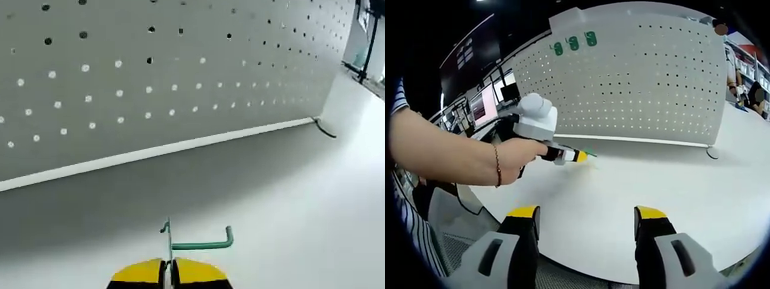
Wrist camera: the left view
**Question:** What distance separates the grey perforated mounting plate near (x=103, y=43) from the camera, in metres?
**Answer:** ~0.132 m

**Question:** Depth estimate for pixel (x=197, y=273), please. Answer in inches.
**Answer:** ~3.2 in

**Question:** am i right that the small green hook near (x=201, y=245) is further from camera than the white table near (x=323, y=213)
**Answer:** no

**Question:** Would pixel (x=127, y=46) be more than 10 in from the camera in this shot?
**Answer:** no

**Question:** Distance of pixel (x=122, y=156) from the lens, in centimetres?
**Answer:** ~20.7 cm

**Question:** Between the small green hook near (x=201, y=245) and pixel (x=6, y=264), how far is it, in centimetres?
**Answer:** ~16.0 cm

